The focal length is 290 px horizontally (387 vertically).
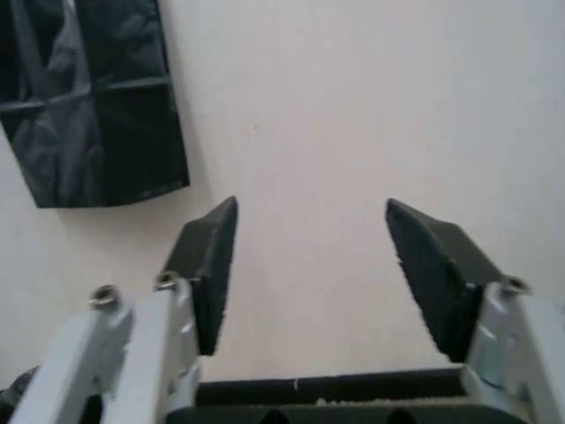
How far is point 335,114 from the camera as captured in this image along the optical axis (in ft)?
1.277

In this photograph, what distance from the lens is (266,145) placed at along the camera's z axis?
0.417m

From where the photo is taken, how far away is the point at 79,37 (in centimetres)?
34.8

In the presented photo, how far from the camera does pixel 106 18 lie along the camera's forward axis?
1.147ft

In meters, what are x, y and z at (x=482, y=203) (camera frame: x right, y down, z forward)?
(0.292, -0.011, 0.405)

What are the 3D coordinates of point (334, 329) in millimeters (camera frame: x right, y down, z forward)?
(101, 158, 520)

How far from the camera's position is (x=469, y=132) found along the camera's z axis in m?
0.375

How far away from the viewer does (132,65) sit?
368 millimetres

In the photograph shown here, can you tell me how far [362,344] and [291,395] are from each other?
17.7 cm

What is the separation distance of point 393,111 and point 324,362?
14.56 inches

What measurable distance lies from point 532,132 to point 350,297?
304mm

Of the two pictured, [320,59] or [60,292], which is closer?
[320,59]

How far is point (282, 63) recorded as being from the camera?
14.76 inches

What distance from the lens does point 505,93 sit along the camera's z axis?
35.3 centimetres

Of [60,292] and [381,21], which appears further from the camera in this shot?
[60,292]

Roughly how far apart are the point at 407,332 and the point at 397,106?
299mm

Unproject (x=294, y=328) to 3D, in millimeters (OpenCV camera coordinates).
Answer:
(29, 161, 536)

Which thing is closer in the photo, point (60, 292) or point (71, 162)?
point (71, 162)

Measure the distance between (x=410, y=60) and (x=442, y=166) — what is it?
4.75 inches

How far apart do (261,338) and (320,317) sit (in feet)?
0.409

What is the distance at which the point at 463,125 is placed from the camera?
0.373 m
